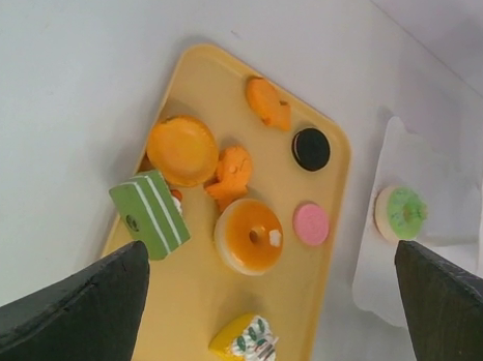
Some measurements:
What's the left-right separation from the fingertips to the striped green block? Left 0.092 m
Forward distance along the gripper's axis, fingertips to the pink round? 0.204 m
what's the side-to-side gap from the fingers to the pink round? Right 0.037 m
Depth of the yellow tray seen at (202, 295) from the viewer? 0.394 m
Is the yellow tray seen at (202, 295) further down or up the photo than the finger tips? Down
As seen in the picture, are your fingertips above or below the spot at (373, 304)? Above
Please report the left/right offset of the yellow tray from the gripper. Left 0.063 m
